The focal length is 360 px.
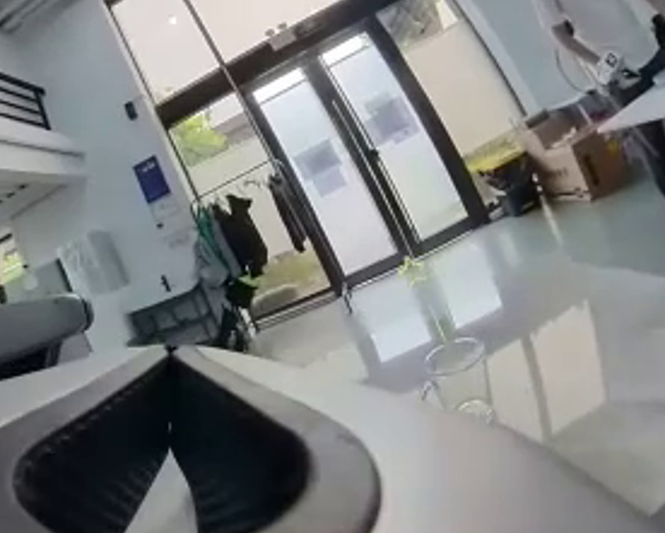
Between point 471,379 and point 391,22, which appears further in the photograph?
point 391,22

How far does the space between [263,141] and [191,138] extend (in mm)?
786

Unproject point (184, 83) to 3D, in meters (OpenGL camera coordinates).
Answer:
(-1.463, 1.926, -3.303)

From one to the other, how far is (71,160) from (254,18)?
2.547 meters

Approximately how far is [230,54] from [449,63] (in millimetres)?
2279

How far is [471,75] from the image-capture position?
356.7 centimetres

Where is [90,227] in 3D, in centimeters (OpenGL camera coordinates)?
(-246.5, 30.6, -322.3)

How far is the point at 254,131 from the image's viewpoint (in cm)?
348.8

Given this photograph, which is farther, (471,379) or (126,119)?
(126,119)

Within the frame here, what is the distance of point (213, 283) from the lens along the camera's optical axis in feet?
10.690

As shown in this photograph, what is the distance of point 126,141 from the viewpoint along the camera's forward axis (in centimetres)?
308.7

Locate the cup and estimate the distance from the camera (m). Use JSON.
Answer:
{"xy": [456, 379], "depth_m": 0.499}

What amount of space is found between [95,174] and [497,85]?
14.048ft

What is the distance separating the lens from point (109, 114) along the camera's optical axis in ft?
9.894

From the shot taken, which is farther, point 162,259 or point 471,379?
point 162,259

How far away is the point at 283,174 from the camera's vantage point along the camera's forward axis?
3438 millimetres

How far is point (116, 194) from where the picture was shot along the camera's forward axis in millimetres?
3180

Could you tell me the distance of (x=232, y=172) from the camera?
11.633ft
